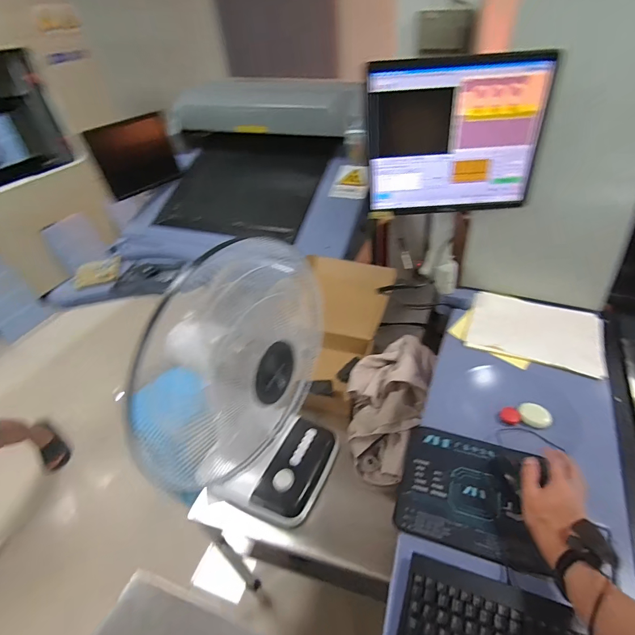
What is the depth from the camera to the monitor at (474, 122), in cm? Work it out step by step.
Edges: (365, 119), (545, 119)
Actual size across the view ≈ 38.5 cm
Size in the image = 545 - 365 = 180 px
Focal length ≈ 370 px
Distance = focal length × actual size / size in the image = 370 × 38.5 / 180 = 79.1 cm
